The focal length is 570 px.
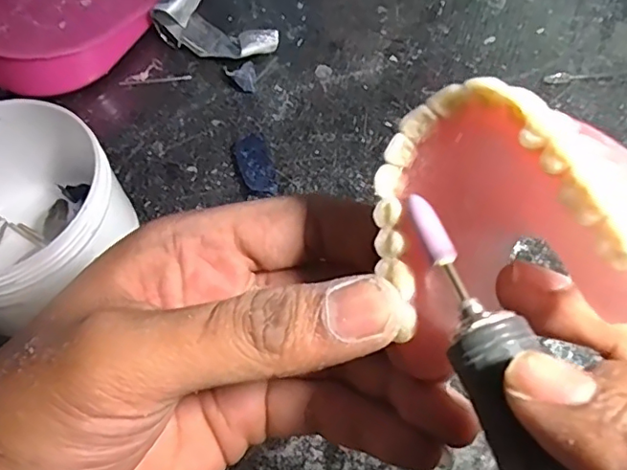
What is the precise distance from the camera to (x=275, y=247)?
16.1cm

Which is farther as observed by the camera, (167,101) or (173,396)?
(167,101)

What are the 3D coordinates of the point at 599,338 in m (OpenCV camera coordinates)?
(0.059, 0.021, 0.117)

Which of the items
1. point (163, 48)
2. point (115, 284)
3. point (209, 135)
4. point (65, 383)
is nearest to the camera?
point (65, 383)

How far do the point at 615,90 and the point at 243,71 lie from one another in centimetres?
21.2

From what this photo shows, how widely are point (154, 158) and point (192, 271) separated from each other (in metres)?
0.171

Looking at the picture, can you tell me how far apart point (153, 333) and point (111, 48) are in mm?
268

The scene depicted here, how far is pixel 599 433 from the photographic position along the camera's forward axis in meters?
0.083

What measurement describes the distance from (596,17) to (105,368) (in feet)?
1.182

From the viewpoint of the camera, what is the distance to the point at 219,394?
0.168 m

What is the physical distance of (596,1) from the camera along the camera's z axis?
362 millimetres

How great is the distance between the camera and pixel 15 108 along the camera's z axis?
0.254 meters

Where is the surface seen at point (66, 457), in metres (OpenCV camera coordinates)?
(-0.054, 0.048, 0.121)

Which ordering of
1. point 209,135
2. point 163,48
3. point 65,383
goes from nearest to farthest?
point 65,383 < point 209,135 < point 163,48

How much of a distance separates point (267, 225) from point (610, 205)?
0.090m

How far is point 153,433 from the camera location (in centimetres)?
13.1

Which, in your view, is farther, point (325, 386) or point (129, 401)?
point (325, 386)

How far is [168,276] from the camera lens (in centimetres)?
15.1

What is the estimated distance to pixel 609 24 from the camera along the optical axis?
351mm

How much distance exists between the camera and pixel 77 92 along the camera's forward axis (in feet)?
1.108

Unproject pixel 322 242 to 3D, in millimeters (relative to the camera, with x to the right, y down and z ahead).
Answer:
(2, 2, 162)

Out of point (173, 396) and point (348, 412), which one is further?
point (348, 412)
